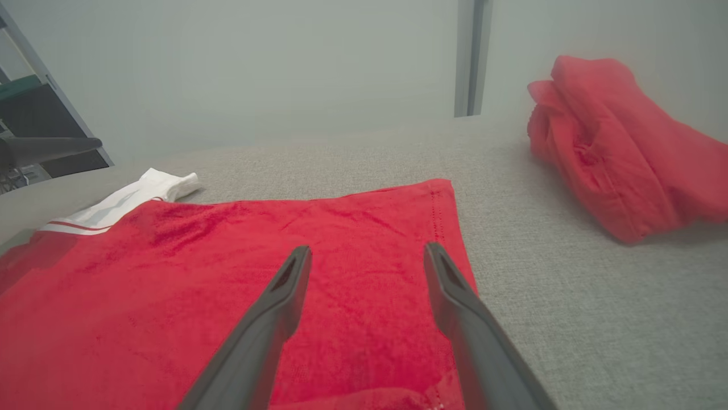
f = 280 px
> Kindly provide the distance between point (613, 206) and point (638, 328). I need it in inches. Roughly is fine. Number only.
3
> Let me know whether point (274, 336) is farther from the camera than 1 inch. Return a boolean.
True
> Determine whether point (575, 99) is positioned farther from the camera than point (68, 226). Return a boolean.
False
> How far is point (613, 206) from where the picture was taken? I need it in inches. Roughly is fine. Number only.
7
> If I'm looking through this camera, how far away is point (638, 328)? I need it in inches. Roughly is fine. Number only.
5
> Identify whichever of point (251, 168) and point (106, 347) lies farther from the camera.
point (251, 168)
